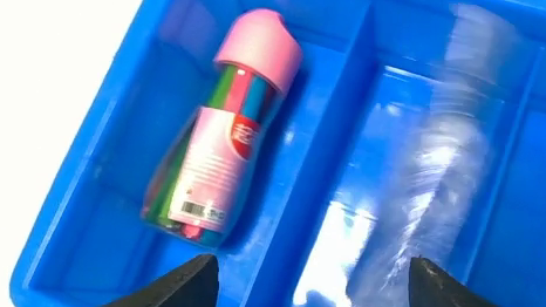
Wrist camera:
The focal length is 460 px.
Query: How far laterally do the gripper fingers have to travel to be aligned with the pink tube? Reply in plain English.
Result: It's 0.046 meters left.
